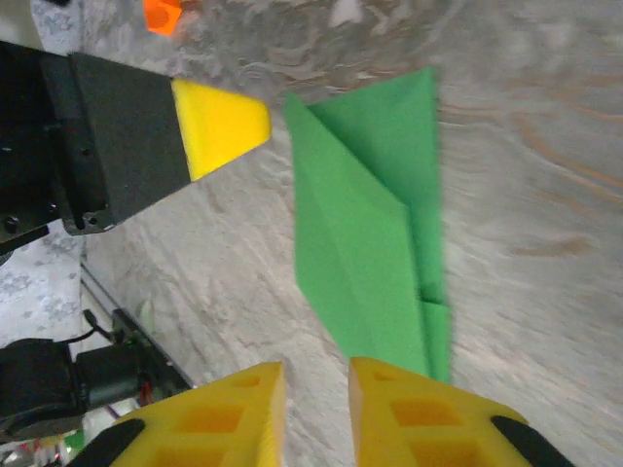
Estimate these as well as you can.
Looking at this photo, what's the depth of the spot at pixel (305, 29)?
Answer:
About 21.4 cm from the camera.
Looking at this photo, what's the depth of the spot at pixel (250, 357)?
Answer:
About 27.9 cm from the camera.
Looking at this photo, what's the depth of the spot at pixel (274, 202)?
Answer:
About 24.6 cm from the camera.
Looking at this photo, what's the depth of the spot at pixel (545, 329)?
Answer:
About 13.5 cm from the camera.
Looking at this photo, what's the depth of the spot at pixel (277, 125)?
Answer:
About 23.8 cm from the camera.
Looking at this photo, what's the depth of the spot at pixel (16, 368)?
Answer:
About 34.6 cm from the camera.
